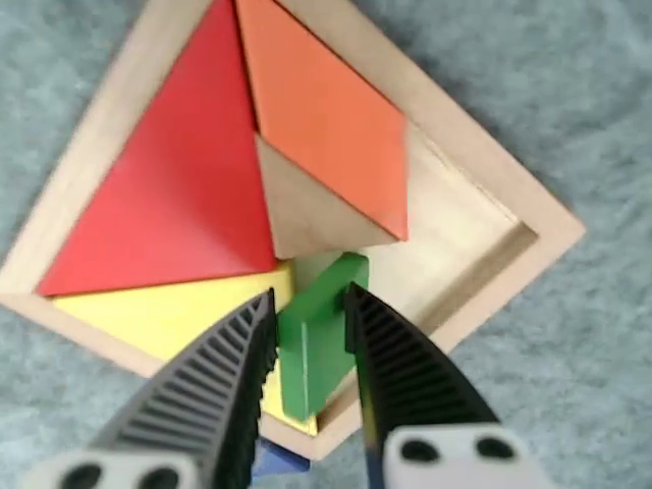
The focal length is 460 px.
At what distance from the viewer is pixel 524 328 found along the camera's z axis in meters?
0.167

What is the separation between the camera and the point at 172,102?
4.61 inches

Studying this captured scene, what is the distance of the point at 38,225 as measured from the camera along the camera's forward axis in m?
0.138

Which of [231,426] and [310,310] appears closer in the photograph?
[231,426]

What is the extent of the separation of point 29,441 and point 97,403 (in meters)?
0.050

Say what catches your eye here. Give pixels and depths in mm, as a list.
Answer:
- red triangle [174, 195]: 130 mm
- orange parallelogram [326, 113]: 119 mm
- bare-wood triangle [307, 214]: 130 mm

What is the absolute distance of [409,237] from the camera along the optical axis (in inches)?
5.35

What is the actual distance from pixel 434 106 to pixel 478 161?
0.021 m

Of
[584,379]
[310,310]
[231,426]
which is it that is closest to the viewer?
[231,426]

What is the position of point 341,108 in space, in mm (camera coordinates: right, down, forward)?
(7, -34, 119)

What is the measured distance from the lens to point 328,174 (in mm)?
125

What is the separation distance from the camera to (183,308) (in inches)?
5.90

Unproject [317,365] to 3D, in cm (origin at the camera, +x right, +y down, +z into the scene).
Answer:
(0.1, 3.4, 12.8)

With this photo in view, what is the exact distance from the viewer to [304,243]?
0.135 metres

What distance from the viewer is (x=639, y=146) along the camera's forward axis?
13.7 cm

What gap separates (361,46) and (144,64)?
5.5 centimetres

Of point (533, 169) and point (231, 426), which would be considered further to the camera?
point (533, 169)

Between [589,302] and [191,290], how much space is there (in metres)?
0.135
